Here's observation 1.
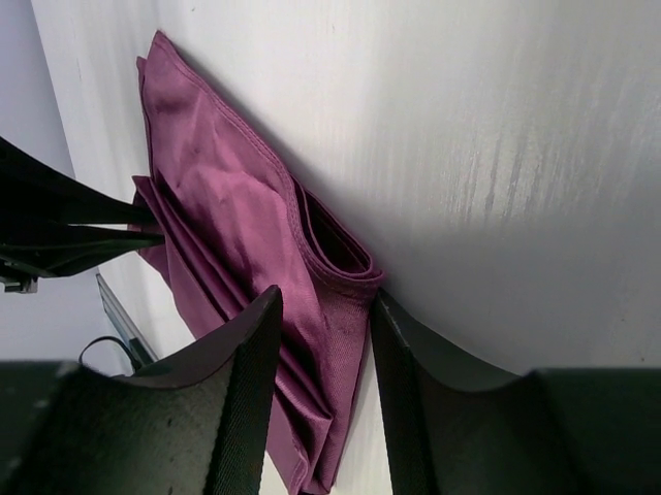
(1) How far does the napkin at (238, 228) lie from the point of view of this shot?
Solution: 212 mm
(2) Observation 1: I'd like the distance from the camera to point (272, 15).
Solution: 160 mm
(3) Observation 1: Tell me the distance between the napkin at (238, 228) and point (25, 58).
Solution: 576 mm
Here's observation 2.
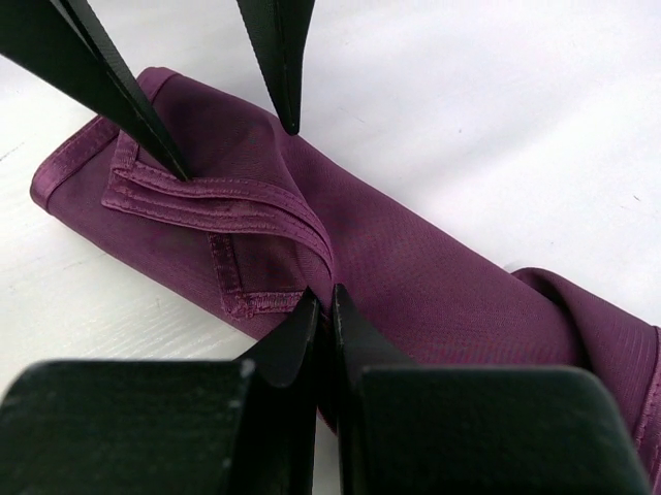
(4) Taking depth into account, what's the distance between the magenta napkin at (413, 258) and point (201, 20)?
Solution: 179 mm
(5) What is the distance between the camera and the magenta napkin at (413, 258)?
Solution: 173 mm
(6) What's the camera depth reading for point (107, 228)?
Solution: 160 mm
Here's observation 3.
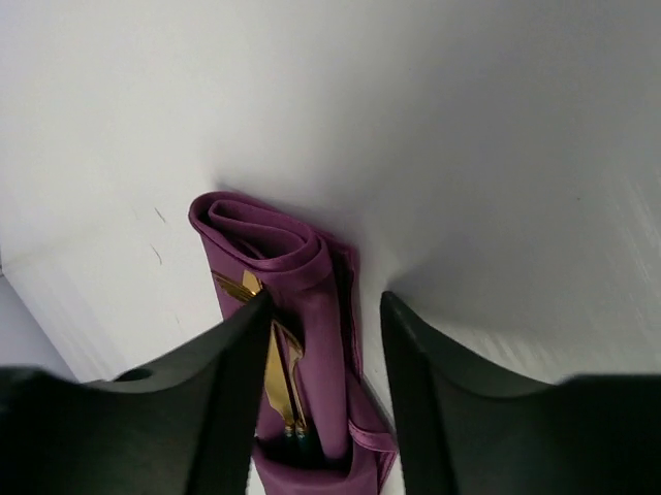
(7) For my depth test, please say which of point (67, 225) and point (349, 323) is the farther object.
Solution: point (67, 225)
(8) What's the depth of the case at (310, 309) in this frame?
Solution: 146 mm
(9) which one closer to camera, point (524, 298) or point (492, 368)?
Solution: point (492, 368)
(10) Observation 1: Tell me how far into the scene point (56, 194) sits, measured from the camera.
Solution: 251 mm
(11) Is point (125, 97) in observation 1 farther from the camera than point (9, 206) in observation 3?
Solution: no
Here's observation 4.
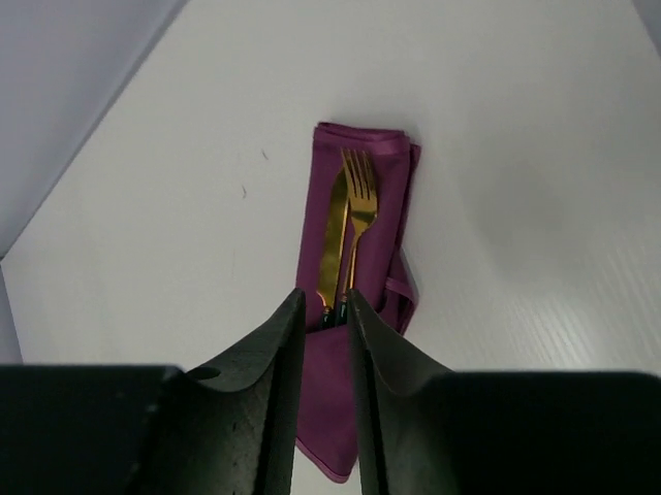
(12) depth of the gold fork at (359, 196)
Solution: 274 mm
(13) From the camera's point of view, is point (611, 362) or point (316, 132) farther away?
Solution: point (316, 132)
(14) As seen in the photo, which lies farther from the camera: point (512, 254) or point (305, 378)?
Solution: point (305, 378)
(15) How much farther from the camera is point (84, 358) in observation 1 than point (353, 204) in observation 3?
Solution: 611 mm
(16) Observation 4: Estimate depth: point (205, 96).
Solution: 405 mm
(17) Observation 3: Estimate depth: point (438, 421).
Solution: 72 mm
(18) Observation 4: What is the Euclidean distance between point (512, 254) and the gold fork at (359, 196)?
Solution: 103 mm
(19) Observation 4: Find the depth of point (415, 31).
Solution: 265 mm
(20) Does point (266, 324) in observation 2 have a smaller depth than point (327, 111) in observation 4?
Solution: yes
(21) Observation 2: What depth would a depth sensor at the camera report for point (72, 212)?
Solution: 161 mm
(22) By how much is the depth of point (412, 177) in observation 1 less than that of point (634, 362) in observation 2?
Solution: 31 mm
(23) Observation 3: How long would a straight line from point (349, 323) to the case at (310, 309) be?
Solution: 23 mm
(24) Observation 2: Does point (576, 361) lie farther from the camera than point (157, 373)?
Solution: yes
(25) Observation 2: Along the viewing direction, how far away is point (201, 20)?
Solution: 228 mm
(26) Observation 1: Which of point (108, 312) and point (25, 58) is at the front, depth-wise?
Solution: point (25, 58)
